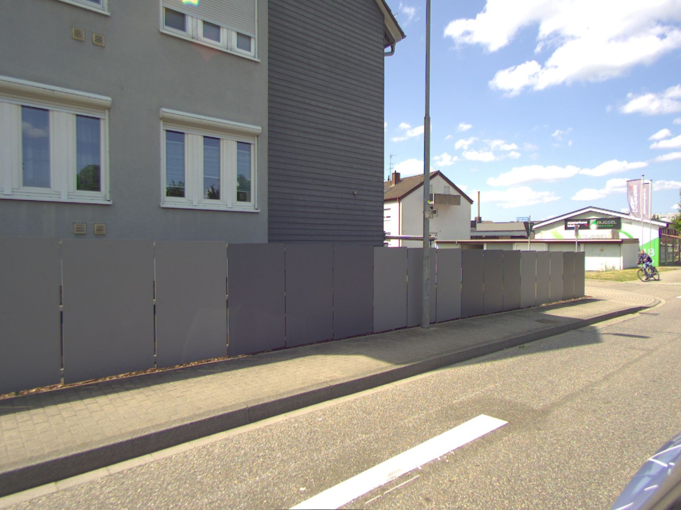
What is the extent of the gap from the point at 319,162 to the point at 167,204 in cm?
436

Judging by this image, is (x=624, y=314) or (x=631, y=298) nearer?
(x=624, y=314)

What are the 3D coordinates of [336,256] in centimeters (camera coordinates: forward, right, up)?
(653, -6, -3)

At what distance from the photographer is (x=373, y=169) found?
1127cm

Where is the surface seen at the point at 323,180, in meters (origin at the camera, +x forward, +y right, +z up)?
(10.17, -0.42, 1.74)

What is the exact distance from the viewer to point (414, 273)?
7.83 meters

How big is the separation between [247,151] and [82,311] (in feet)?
14.2

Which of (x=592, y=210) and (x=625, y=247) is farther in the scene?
(x=592, y=210)

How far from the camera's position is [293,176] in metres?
9.57

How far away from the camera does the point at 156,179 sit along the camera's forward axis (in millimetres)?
6444

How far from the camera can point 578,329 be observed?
885 cm

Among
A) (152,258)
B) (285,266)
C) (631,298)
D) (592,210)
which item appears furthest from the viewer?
(592,210)

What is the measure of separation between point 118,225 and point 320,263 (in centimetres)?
305

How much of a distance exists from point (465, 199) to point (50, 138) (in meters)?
51.7

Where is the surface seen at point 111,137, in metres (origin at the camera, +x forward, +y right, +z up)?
(6.00, -3.34, 1.65)

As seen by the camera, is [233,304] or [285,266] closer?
[233,304]

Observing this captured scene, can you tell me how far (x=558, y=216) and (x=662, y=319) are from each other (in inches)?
1729

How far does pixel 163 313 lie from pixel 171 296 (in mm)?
203

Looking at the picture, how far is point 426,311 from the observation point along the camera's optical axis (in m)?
7.83

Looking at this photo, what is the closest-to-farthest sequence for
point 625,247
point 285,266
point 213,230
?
point 285,266 → point 213,230 → point 625,247

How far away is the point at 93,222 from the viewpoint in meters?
5.92

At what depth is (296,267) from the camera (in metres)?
6.01

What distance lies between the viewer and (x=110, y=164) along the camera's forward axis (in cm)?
603
